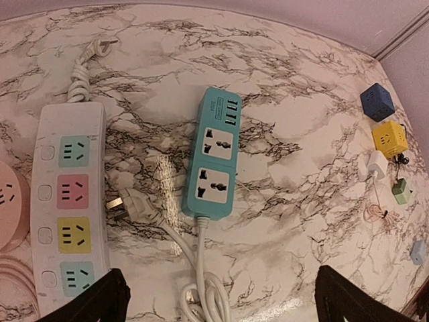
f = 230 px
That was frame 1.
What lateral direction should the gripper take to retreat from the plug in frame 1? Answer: right
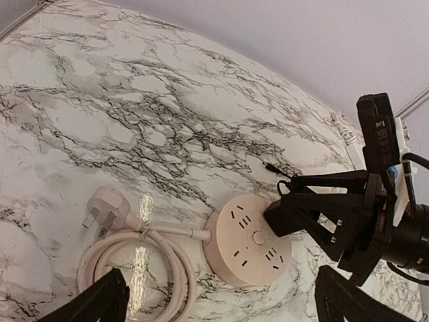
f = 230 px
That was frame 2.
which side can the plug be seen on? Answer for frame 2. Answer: left
